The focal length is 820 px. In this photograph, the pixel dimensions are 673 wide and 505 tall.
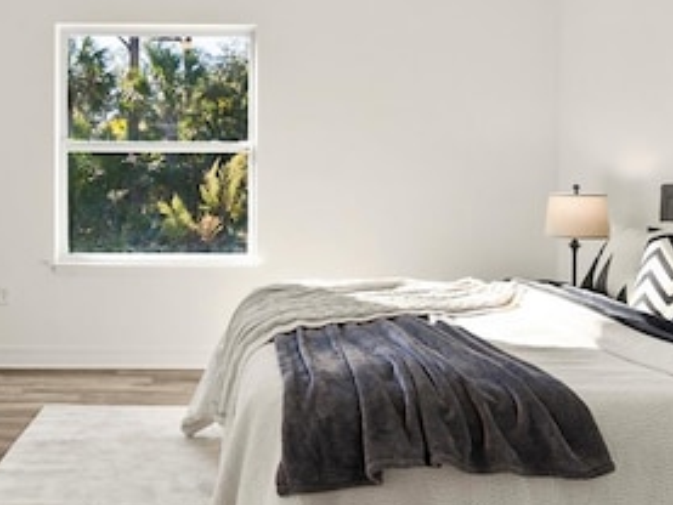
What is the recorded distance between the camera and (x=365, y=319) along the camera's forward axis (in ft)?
9.01

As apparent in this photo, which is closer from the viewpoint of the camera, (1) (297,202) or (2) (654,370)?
(2) (654,370)

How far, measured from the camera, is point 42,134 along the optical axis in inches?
192

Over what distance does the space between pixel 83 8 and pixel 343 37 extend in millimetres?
1630

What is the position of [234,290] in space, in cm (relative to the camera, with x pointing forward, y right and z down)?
(509, -64, 23)

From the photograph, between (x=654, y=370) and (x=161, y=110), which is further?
(x=161, y=110)

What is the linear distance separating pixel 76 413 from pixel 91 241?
4.79 ft

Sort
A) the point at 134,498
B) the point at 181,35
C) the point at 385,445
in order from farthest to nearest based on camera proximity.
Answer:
the point at 181,35
the point at 134,498
the point at 385,445

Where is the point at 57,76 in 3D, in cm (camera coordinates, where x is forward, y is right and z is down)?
(486, -173, -109)

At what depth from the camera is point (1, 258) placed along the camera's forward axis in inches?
193

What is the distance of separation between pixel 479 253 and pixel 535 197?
493 mm

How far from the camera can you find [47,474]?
10.3 feet

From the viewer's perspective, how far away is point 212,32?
504 cm

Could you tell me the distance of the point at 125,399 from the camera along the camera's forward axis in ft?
14.0

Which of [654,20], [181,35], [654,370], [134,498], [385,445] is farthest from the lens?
[181,35]

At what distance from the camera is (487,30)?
206 inches

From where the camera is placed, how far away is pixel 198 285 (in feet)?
16.6

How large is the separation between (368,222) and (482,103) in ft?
3.39

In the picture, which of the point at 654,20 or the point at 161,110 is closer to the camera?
the point at 654,20

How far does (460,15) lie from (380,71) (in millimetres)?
612

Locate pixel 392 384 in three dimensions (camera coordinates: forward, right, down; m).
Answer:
(1.97, 0.12, 0.30)

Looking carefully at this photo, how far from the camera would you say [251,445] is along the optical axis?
6.25 feet

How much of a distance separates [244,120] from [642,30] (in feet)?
7.49
